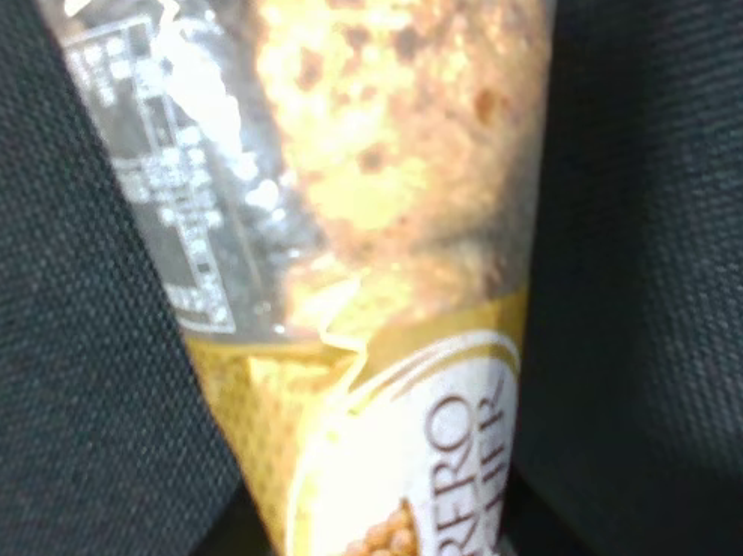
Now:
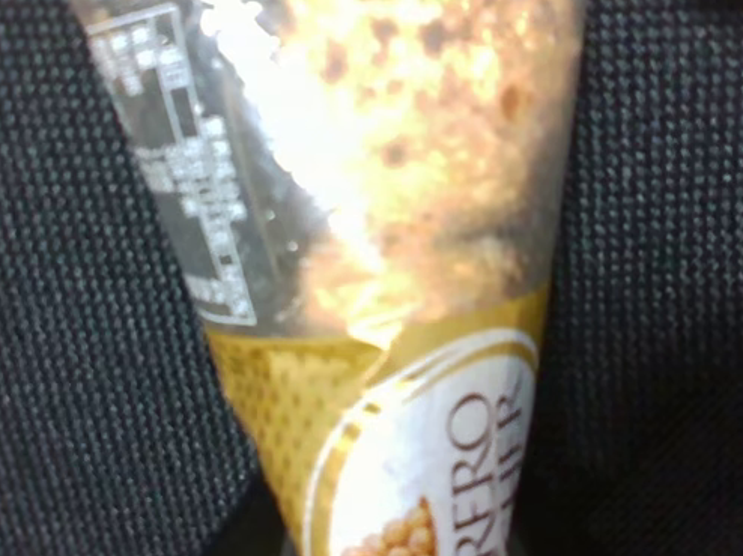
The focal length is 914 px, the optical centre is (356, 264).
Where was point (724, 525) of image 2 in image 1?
out of view
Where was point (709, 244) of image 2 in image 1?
out of view
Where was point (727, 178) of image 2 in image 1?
out of view
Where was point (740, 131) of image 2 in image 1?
out of view
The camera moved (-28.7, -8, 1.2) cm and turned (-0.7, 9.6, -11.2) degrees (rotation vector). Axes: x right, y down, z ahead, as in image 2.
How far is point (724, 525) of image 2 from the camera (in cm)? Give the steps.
Match in image 1: out of view, so can't triangulate
Estimated depth ≈ 12.9 cm
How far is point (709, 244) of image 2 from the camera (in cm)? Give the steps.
Match in image 1: out of view, so can't triangulate
Estimated depth ≈ 11.6 cm
